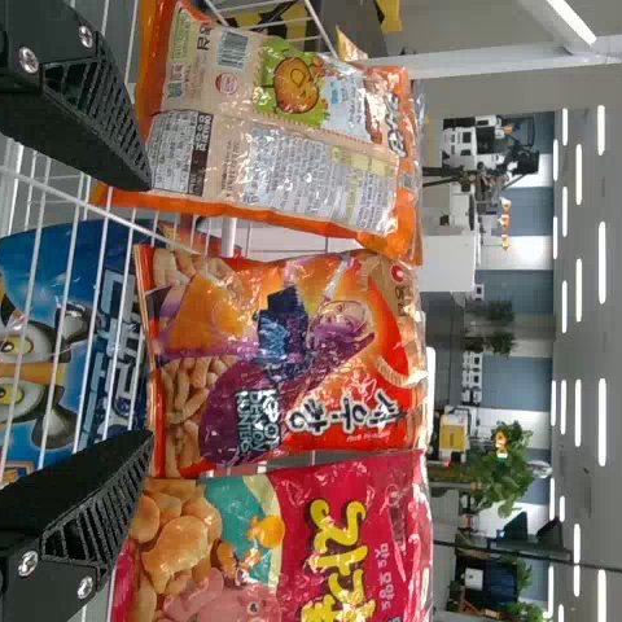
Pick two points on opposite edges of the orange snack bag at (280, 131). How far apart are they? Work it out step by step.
Actual size ≈ 11.9 cm
Endpoints: (264, 221), (296, 50)
Apparent size = √((296 − 264)² + (221 − 50)²) = 174 px
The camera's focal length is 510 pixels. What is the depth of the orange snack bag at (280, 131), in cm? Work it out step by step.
Depth = focal length × actual size ÷ apparent size = 510 × 11.9 ÷ 174 = 34.9 cm
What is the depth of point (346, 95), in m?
0.37
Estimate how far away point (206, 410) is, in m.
0.35
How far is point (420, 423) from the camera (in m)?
0.40
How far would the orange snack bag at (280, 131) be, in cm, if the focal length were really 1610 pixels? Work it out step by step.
Depth = focal length × actual size ÷ apparent size = 1610 × 11.9 ÷ 174 = 110.1 cm
